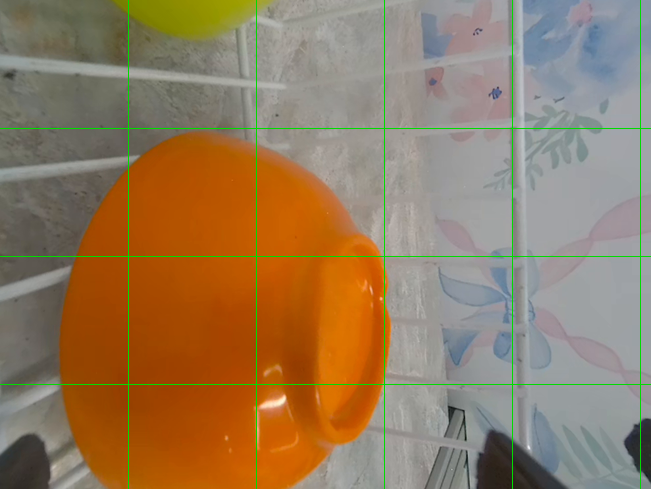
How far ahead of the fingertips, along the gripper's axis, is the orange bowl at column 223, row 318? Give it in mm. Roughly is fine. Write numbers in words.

Twenty millimetres.

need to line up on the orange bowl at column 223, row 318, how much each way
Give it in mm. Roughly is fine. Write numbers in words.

Left eight millimetres / up nineteen millimetres.

